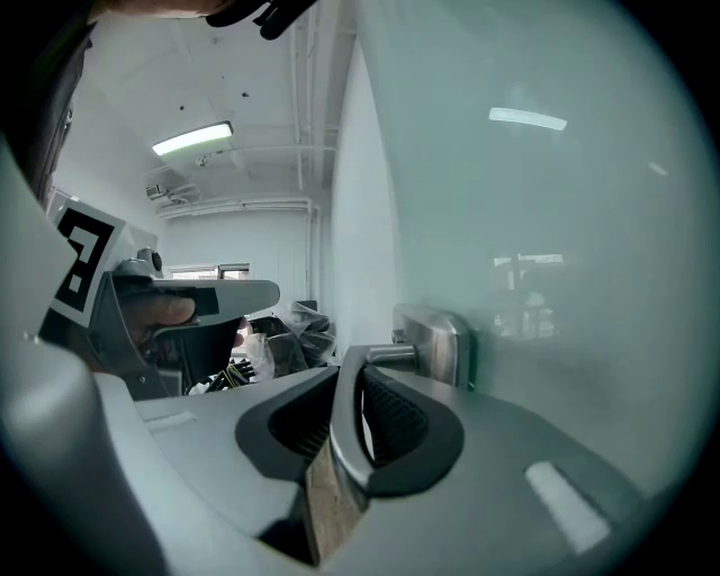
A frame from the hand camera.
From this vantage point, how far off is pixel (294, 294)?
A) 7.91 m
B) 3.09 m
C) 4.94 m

B)

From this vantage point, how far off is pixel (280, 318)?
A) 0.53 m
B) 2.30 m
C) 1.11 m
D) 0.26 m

C)

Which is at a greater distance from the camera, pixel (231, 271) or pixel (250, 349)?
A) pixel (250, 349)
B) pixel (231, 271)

B)

